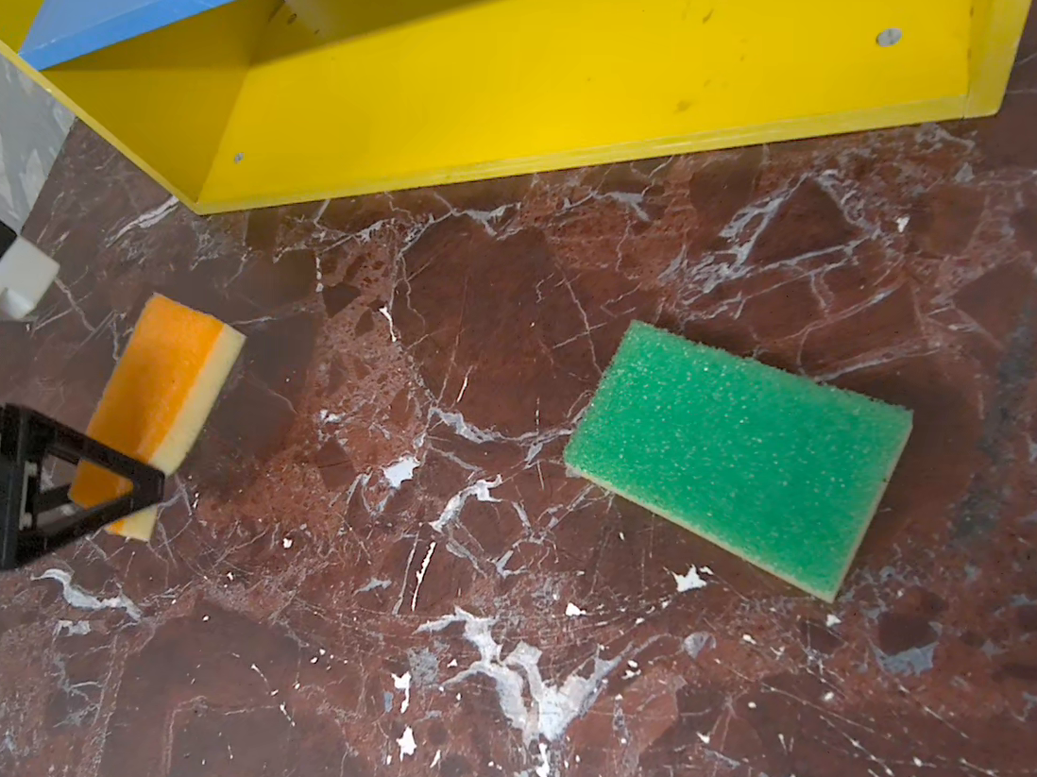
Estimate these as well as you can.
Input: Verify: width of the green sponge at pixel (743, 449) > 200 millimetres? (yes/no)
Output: no
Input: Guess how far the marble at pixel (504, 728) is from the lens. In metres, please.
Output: approx. 0.272 metres
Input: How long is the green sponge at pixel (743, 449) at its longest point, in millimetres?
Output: approx. 114 millimetres
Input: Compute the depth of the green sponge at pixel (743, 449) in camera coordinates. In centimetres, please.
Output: approx. 24.5 centimetres
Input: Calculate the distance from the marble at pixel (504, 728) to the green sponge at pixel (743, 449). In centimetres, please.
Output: approx. 14.6 centimetres
